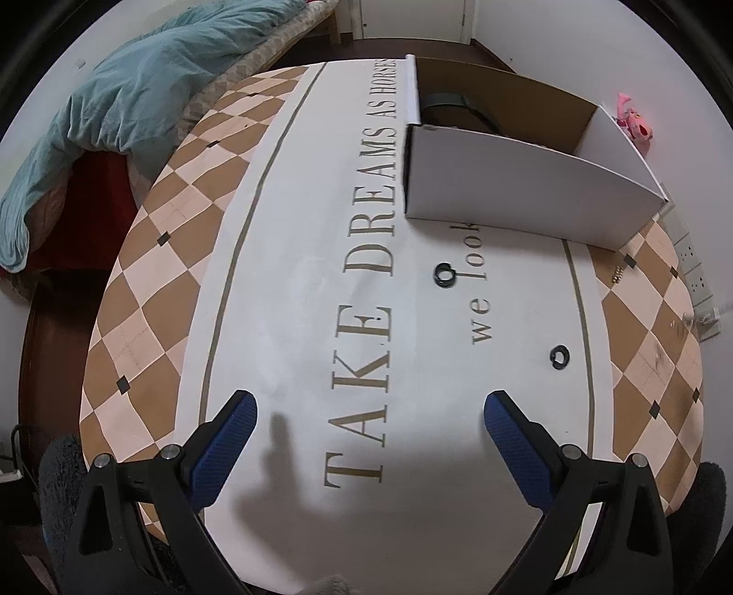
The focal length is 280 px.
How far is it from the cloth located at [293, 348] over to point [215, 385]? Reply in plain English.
My estimate is 0.053m.
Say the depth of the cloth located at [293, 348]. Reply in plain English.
Estimated at 0.145m.
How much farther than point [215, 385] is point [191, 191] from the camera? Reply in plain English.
Around 0.060m, I think.
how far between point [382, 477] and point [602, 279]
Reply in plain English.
It comes to 0.195m.
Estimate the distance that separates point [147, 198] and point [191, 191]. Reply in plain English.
~0.071m
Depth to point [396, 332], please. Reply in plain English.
0.146m.
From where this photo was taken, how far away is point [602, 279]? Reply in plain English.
Maybe 0.150m.
